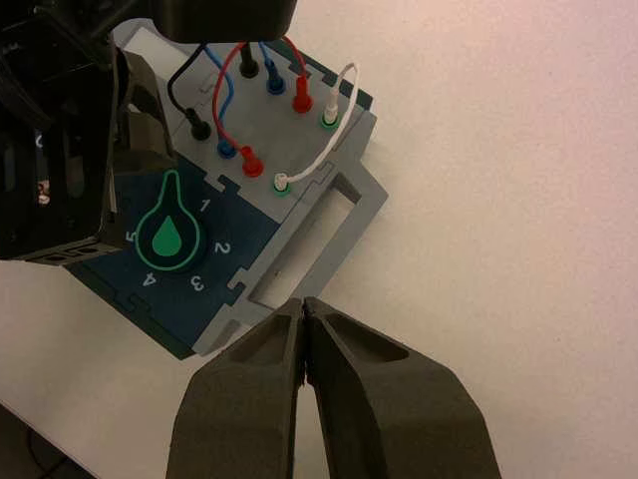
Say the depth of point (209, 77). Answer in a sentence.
The estimated depth of point (209, 77) from the camera is 29.5 cm.

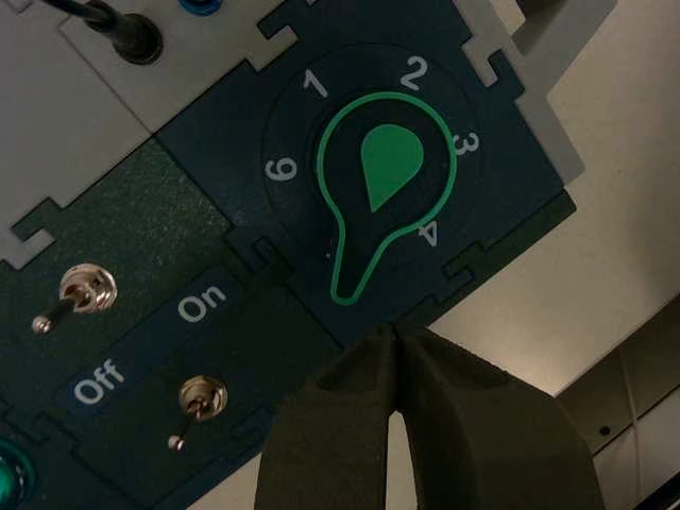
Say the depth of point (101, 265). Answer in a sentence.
The estimated depth of point (101, 265) from the camera is 15.3 cm.

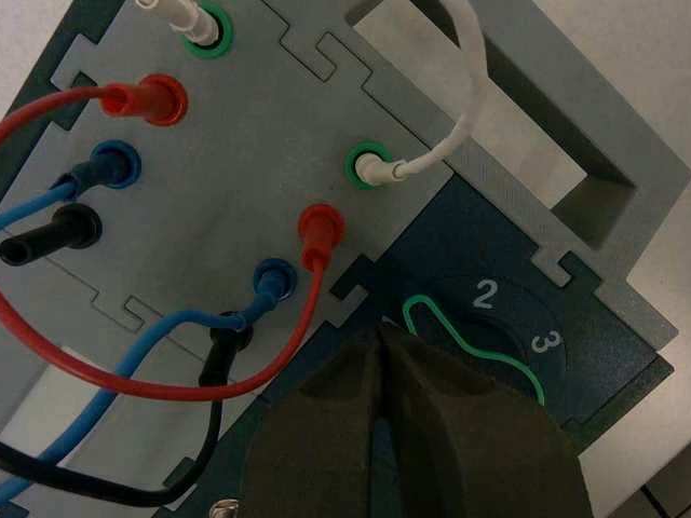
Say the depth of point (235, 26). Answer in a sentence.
The estimated depth of point (235, 26) from the camera is 12.5 cm.

